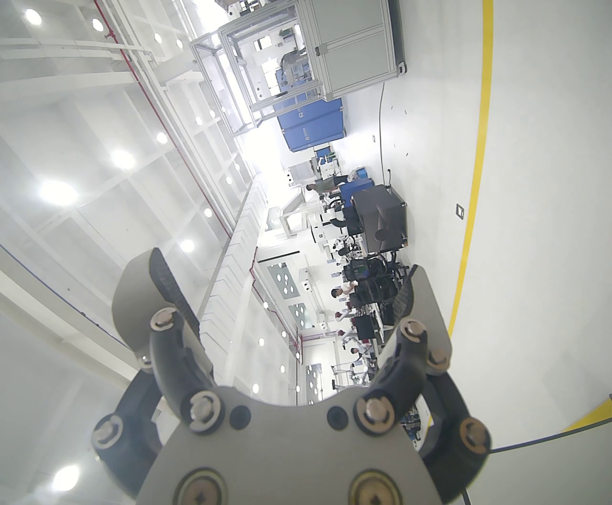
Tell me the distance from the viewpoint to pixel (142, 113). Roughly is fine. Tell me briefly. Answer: Pixel (142, 113) appears at a camera distance of 4.8m.
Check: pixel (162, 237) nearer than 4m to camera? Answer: no
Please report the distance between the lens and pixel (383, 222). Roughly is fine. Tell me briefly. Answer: Relative to the camera, pixel (383, 222) sits at a depth of 3.0m.
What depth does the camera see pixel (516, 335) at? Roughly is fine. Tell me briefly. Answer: Measured from the camera, pixel (516, 335) is 1.3m away.
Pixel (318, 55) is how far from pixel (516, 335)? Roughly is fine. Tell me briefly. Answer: From pixel (516, 335) to pixel (318, 55) it is 2.6m.
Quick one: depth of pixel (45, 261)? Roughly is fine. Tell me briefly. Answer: Pixel (45, 261) appears at a camera distance of 2.8m.
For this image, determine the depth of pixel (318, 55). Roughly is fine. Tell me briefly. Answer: Pixel (318, 55) has a depth from the camera of 1.9m.
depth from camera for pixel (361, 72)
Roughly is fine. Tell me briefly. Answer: The camera sees pixel (361, 72) at a depth of 2.0m.
